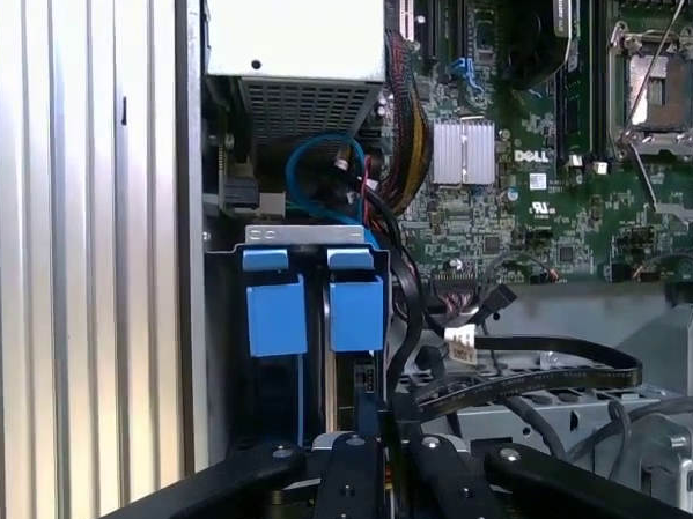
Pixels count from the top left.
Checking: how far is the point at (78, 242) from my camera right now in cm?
Approximately 30 centimeters.
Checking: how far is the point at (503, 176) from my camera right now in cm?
Approximately 32 centimeters.
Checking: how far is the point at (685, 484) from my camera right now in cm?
Approximately 19 centimeters.
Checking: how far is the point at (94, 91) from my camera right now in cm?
Approximately 31 centimeters.
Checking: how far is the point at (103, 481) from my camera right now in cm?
Approximately 30 centimeters.
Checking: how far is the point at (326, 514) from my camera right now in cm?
Approximately 8 centimeters.
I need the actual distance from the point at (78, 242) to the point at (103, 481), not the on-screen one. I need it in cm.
Approximately 16 centimeters.
